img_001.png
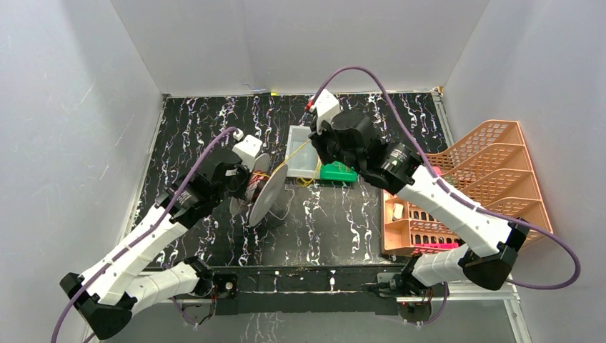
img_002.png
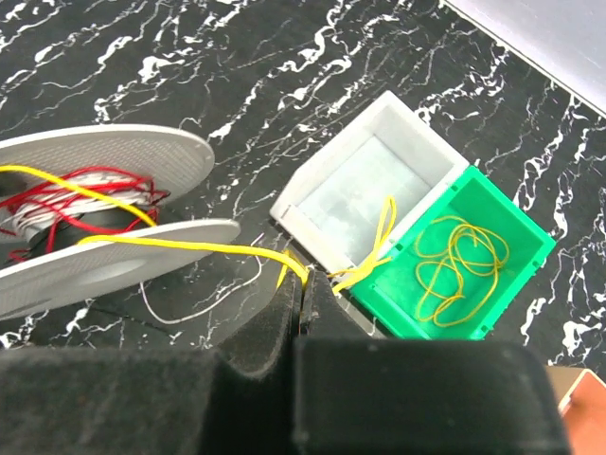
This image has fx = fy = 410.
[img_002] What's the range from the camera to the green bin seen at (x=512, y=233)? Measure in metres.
0.431m
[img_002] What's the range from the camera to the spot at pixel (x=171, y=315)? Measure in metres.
0.447m
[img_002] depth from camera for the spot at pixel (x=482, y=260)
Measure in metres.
0.470m
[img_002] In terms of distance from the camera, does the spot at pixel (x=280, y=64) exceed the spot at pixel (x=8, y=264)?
yep
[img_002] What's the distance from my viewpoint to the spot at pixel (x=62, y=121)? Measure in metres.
0.500m
